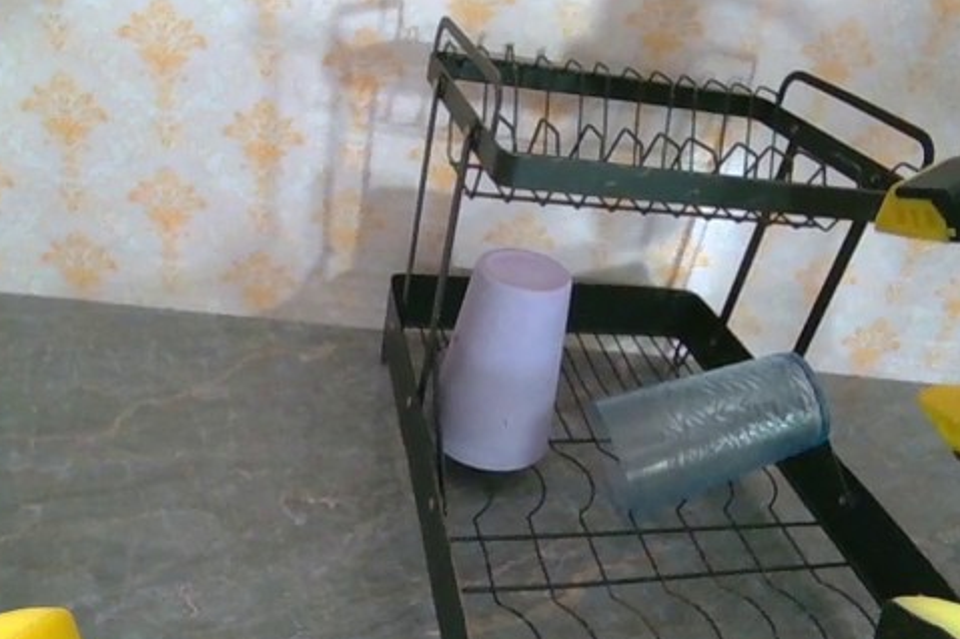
### Measure how far the lavender cup near (504, 359) and the blue cup near (714, 431) are from each other. (Unit: m)
0.143 m

### What does the lavender cup near (504, 359) measure across? (Unit: m)
0.074 m

### Camera-to-blue cup near (714, 431) range? (Unit: m)
0.498 m

